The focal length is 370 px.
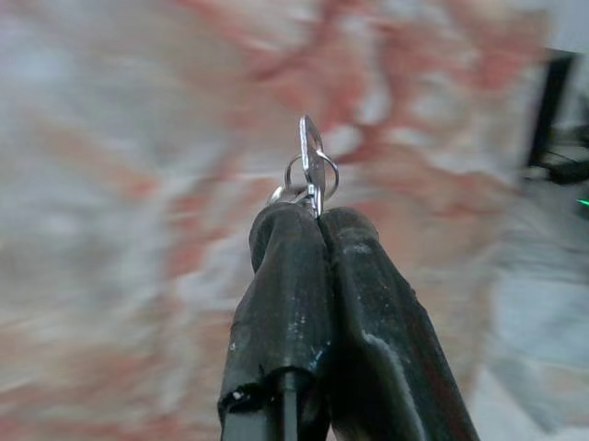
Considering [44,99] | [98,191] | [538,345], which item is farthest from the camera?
[538,345]

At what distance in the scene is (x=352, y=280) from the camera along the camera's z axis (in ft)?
0.21

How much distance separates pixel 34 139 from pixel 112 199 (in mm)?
56

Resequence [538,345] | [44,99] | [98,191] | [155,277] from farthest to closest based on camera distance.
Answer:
[538,345] > [155,277] > [98,191] > [44,99]

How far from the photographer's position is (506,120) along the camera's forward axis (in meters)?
0.30

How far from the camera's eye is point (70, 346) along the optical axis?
300 mm

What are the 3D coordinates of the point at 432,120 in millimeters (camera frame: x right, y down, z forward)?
(106, -71, 283)

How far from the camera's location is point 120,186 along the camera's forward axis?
24.5 cm

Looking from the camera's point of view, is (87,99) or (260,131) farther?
(260,131)

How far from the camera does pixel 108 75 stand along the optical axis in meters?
0.21

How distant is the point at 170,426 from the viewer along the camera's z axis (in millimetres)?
383

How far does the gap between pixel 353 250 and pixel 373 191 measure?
0.24m

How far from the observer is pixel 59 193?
23.7 cm

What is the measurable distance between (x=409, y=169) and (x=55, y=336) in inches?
12.28

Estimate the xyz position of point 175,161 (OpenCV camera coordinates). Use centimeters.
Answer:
(-7.8, -3.5, 24.7)

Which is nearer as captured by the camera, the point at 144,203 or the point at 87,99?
the point at 87,99

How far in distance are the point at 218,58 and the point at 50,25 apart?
0.287 feet

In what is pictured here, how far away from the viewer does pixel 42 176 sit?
23.0 cm

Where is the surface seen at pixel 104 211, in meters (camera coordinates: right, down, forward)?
(-0.128, -0.002, 0.251)

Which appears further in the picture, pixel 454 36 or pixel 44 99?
pixel 454 36

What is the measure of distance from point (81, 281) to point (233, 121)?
163 mm

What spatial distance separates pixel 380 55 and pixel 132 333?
289mm

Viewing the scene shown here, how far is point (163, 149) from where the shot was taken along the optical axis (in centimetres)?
24.1
